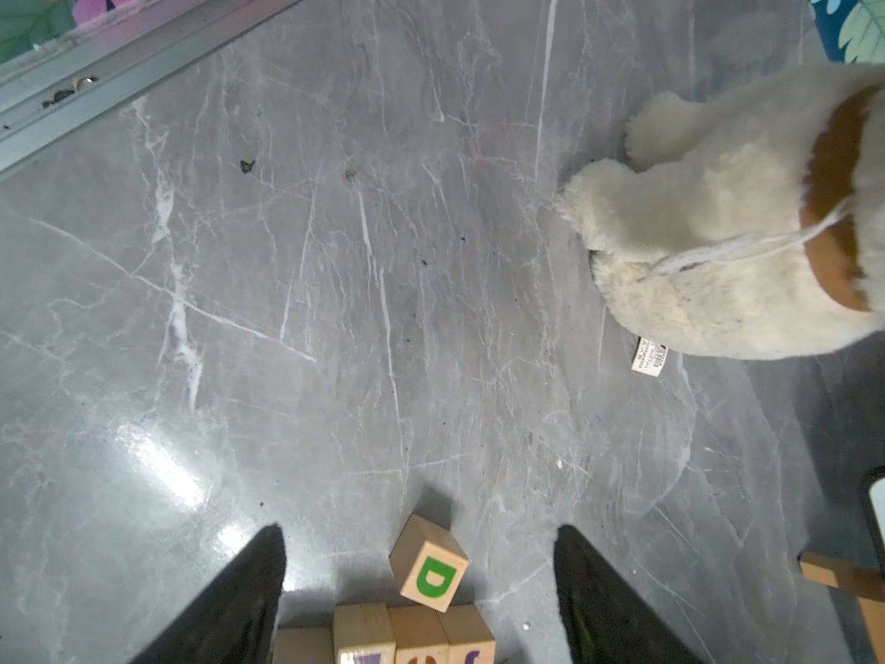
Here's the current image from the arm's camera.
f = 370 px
- Depth to the white plush dog, please.
- About 15.3 cm.
- In the image from the wrist camera, what shift lines the gripper up on the white plush dog?
- 13.6 cm to the right / 7.5 cm up.
